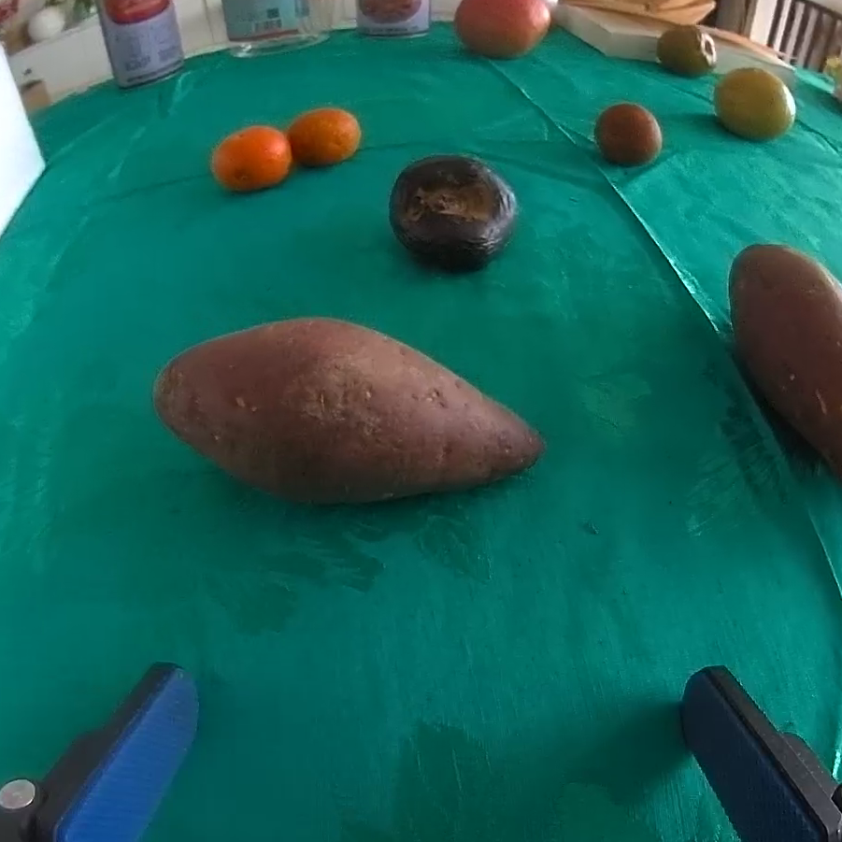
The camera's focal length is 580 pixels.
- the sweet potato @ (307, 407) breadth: 37 mm
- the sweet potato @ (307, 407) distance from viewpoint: 106 mm
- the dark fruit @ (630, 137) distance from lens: 212 mm
